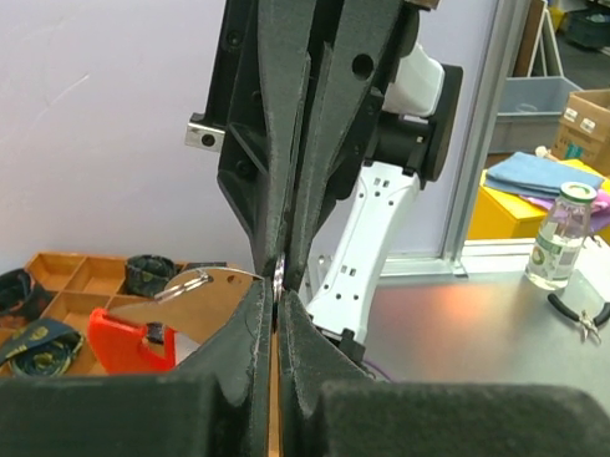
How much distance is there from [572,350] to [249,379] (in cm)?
74.4

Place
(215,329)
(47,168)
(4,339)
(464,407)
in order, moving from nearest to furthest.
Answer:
(464,407) < (215,329) < (4,339) < (47,168)

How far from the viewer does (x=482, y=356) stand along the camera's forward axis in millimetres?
684

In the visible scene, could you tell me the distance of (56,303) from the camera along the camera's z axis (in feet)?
2.25

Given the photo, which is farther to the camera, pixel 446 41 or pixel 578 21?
pixel 578 21

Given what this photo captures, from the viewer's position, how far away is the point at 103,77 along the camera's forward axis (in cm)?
64.9

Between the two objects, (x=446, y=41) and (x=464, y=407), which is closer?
(x=464, y=407)

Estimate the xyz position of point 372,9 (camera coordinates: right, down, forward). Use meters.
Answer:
(0.023, -0.074, 0.167)

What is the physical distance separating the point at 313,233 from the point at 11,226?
775 millimetres

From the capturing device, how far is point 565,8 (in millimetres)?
5511

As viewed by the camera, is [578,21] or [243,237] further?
[578,21]

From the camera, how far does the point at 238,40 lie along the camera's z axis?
18.7 centimetres

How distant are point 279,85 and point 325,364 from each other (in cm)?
10.4

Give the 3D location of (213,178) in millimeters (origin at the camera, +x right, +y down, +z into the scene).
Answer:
(-143, -77, 751)

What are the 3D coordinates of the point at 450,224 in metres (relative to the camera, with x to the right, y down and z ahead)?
(0.242, -0.006, 0.828)

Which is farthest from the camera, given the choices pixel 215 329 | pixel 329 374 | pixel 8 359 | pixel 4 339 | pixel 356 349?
pixel 4 339

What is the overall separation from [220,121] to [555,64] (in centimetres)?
411.0

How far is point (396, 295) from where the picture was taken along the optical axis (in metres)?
0.79

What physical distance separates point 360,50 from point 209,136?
0.253ft

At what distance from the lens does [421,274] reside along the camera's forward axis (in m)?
0.83

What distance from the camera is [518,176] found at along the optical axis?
1.29 metres

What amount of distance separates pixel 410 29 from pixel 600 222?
118.2cm

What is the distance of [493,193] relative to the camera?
127.6 centimetres
